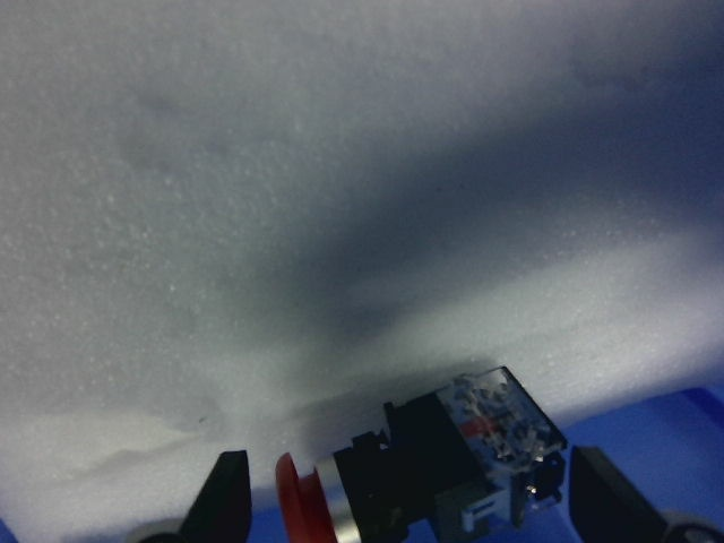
Which is nearer to us in this shot, the spot at column 574, row 101 or the spot at column 165, row 423? the spot at column 574, row 101
Between the spot at column 32, row 200 and the spot at column 189, row 438, which is further from where the shot was taken? the spot at column 189, row 438
I'm wondering how far the spot at column 273, row 381 is from the spot at column 574, row 101. Report lengths in centimeters. 11.5cm
If you stretched a string from the spot at column 165, row 423 straight to the spot at column 32, row 200, how long would it be, in centimeters? 7.4cm
